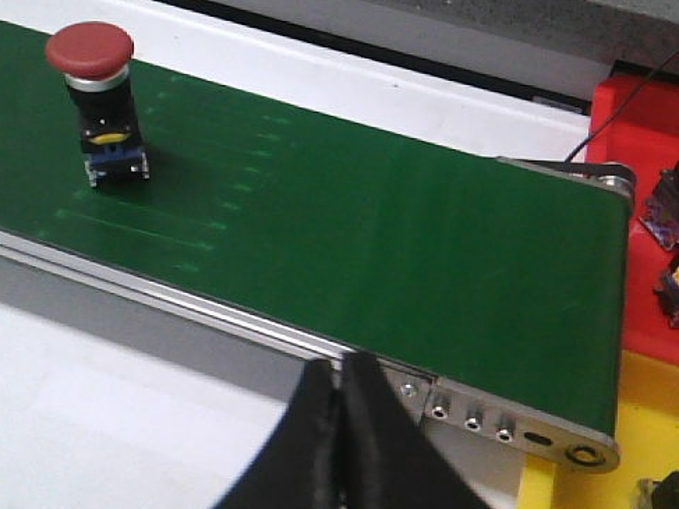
**What is the distance between the camera and pixel (653, 280)? Use cm.**
43.2 centimetres.

**What is the distance between the camera and pixel (218, 135)? Use cm.**
38.6 centimetres.

**What is the distance between the camera and pixel (395, 3)? Use cm.**
51.6 centimetres.

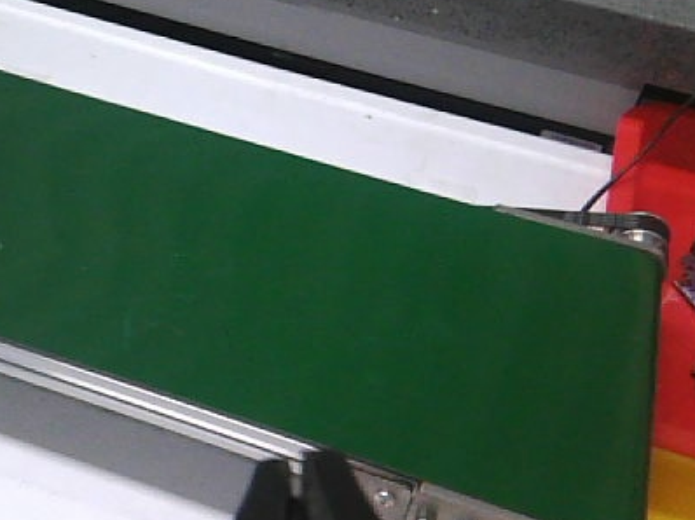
**What is the distance between the camera and pixel (58, 109)? Use cm.**
41.3 centimetres.

**What is the distance between the camera and pixel (329, 473)? Use cm.**
10.5 centimetres.

**What is the distance between the camera and pixel (528, 16)? Use cm.**
50.4 centimetres.

